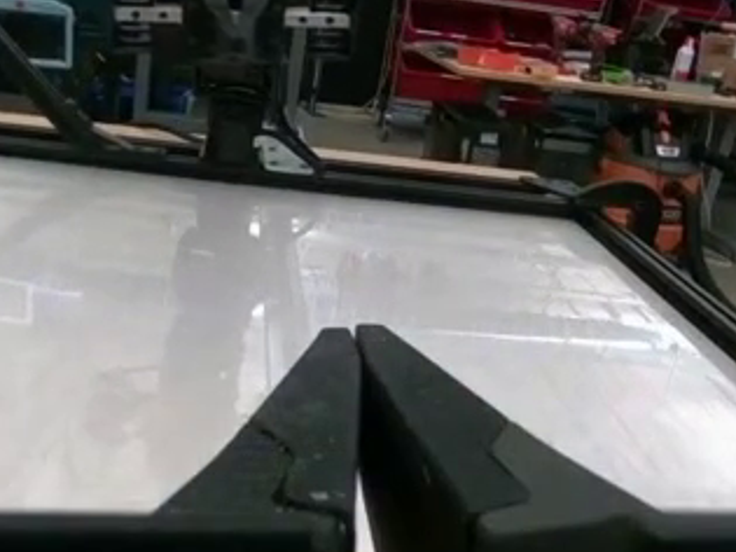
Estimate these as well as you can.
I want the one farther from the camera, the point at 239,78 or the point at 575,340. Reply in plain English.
Between the point at 239,78 and the point at 575,340, the greater distance from the camera belongs to the point at 239,78.

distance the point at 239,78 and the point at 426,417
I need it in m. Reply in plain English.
Between the point at 239,78 and the point at 426,417, the distance is 0.659 m.

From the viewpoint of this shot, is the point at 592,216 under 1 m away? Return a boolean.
True

